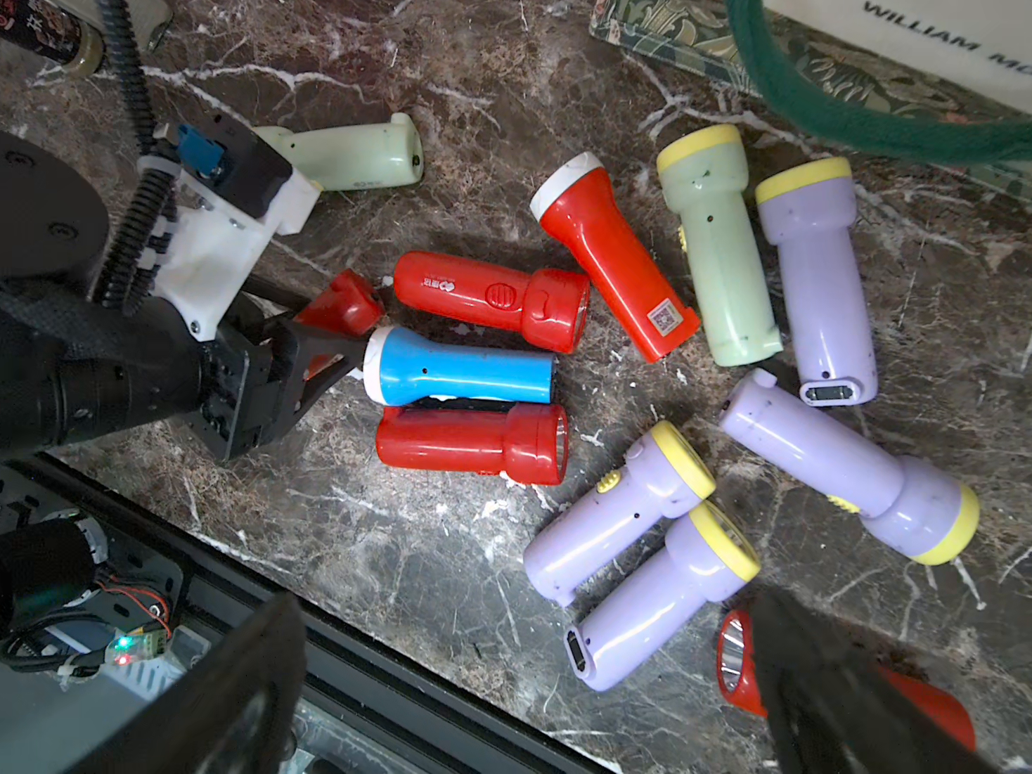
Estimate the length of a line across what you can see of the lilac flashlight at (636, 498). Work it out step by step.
True size ≈ 12.1 cm
Edges: (534, 585), (693, 450)
Size in pixels = √((693 - 534)² + (585 - 450)²) = 209 px
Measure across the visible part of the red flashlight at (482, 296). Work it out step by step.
True size ≈ 12.1 cm
Edges: (394, 279), (585, 316)
Size in pixels = √((585 - 394)² + (316 - 279)²) = 195 px
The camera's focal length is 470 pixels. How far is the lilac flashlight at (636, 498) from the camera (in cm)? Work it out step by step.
Depth = focal length × true size / size in pixels = 470 × 12.1 / 209 = 27.2 cm
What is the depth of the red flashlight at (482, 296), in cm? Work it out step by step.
Depth = focal length × true size / size in pixels = 470 × 12.1 / 195 = 29.2 cm
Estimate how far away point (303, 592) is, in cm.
35.1
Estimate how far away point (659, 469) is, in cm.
25.8
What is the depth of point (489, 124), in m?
0.32
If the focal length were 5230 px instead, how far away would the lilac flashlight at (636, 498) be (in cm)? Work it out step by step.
Depth = focal length × true size / size in pixels = 5230 × 12.1 / 209 = 302.8 cm
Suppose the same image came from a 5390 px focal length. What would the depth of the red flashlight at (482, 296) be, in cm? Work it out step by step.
Depth = focal length × true size / size in pixels = 5390 × 12.1 / 195 = 334.5 cm
